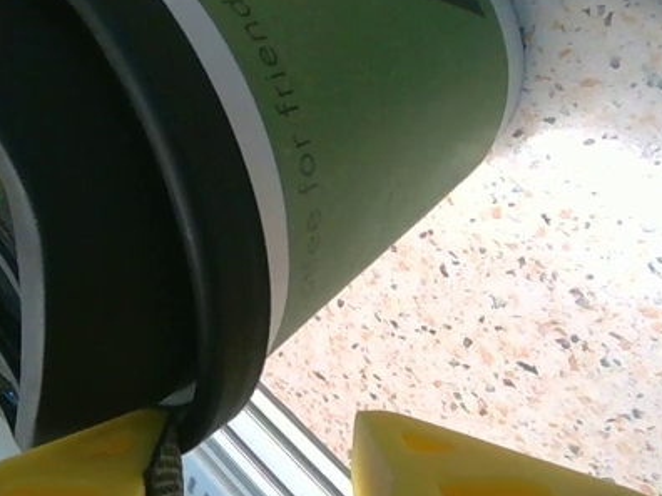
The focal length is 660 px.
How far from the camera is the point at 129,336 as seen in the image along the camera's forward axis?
76mm

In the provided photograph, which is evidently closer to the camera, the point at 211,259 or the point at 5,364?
the point at 211,259

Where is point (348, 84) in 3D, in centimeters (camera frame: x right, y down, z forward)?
(0.2, -2.4, 9.3)

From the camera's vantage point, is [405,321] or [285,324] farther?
[405,321]

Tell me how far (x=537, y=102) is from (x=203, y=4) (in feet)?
0.333

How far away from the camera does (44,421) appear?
0.080 metres

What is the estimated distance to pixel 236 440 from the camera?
30.9cm

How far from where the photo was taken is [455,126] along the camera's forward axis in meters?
0.125

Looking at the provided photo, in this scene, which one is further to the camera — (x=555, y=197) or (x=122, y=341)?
(x=555, y=197)

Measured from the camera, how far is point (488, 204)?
175 mm

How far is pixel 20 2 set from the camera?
2.73 inches

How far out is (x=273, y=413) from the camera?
0.918 feet

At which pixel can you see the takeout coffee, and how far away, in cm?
[338, 59], 9.3 cm

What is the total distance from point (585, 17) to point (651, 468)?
0.113 m

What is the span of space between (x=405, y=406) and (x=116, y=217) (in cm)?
17.2

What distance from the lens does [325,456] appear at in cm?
26.8

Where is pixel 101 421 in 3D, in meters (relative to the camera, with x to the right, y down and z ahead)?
(-0.030, 0.023, 0.084)
